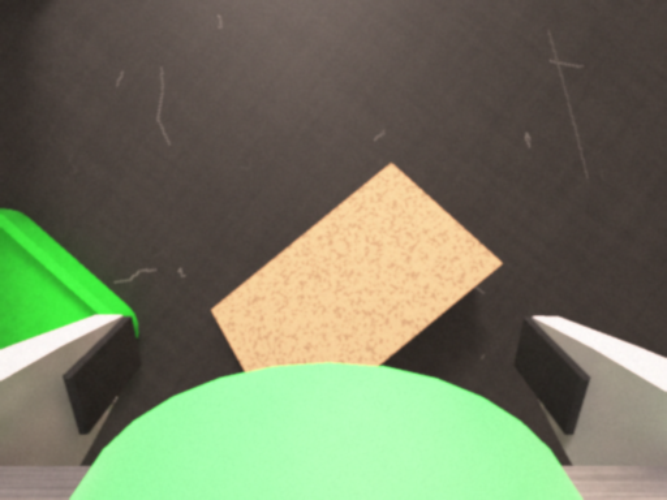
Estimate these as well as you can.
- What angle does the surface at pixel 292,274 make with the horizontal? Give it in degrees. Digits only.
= 28
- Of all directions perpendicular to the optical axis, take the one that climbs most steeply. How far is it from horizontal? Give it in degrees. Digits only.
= 1
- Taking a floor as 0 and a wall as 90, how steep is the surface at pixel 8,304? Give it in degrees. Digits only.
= 0
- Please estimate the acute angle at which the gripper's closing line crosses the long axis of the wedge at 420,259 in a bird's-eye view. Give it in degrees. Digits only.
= 40
